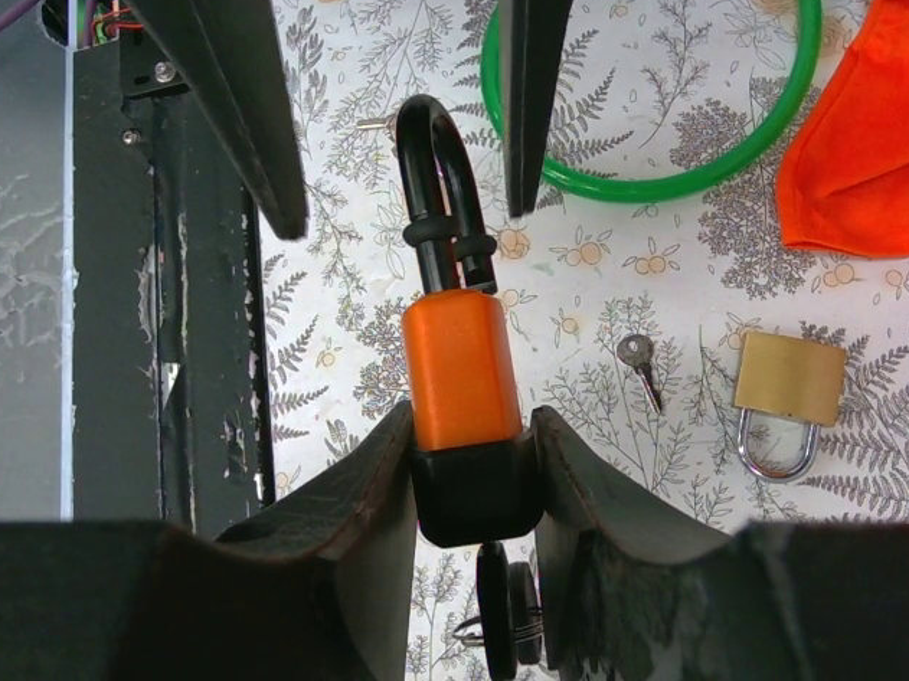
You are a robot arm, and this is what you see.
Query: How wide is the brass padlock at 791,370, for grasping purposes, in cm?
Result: 4.7 centimeters
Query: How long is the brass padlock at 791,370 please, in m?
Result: 0.070 meters
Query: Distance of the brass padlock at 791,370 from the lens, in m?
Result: 0.302 meters
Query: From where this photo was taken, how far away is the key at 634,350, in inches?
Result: 13.1 inches
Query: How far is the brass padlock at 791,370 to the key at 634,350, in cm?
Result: 7.7 centimeters
